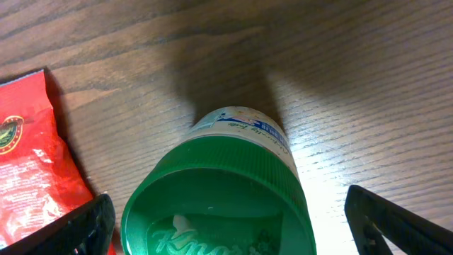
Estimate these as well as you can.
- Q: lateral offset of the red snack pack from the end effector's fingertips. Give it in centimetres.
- Left: 12.1 centimeters
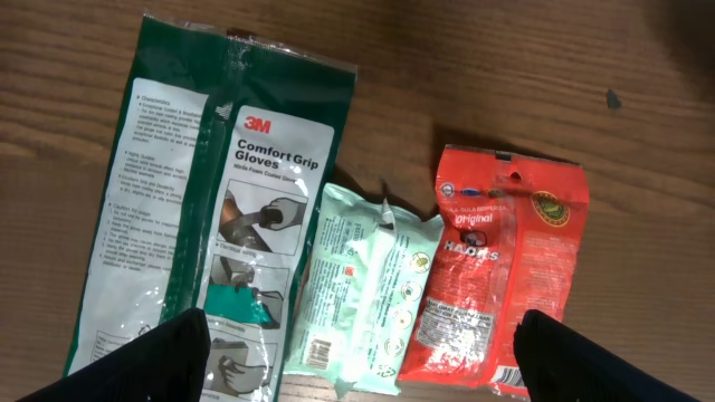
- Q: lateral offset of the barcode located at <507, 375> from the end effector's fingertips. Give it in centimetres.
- Right: 9.7 centimeters
